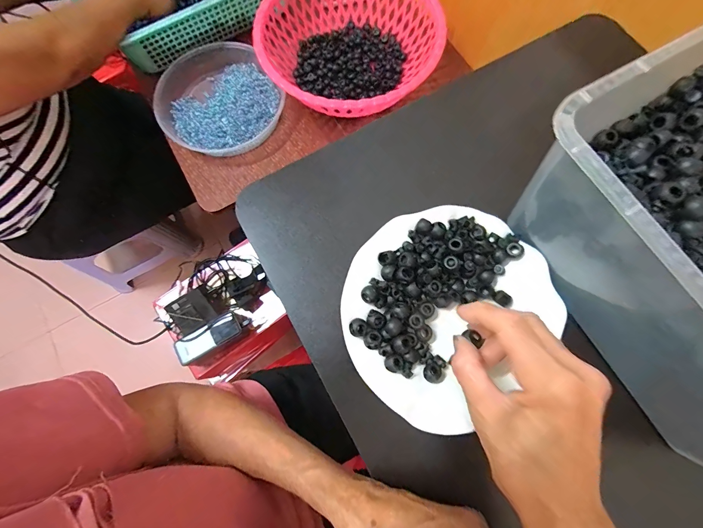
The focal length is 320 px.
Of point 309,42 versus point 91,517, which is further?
point 309,42

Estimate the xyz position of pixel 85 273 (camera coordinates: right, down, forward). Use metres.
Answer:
(-0.816, 0.030, 0.987)

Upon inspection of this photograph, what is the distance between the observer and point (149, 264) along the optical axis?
105.4 cm

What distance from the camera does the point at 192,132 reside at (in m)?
0.592

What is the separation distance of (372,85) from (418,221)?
1.350 feet

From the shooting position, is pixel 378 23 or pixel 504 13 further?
pixel 378 23

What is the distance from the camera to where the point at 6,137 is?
1.662ft

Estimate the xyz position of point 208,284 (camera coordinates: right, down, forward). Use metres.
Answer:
(-0.315, 0.044, 0.711)

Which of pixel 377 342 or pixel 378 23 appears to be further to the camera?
pixel 378 23

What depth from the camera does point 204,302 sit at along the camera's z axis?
2.172 feet

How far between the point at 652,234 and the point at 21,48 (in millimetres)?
699

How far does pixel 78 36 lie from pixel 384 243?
55.3 cm

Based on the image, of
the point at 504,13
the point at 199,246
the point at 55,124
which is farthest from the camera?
the point at 199,246

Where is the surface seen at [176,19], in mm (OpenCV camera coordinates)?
(-301, -419, 553)

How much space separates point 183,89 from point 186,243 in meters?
0.555

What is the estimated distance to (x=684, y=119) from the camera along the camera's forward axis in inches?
9.21

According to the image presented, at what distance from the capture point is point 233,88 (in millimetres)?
604

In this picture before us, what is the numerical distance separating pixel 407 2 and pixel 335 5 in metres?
0.138

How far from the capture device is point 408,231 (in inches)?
11.52

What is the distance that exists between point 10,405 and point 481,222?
0.374 m

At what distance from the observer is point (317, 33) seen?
0.627m

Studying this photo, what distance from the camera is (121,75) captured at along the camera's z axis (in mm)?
991

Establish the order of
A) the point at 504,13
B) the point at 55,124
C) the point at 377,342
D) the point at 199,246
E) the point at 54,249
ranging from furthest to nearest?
the point at 199,246 → the point at 54,249 → the point at 55,124 → the point at 504,13 → the point at 377,342
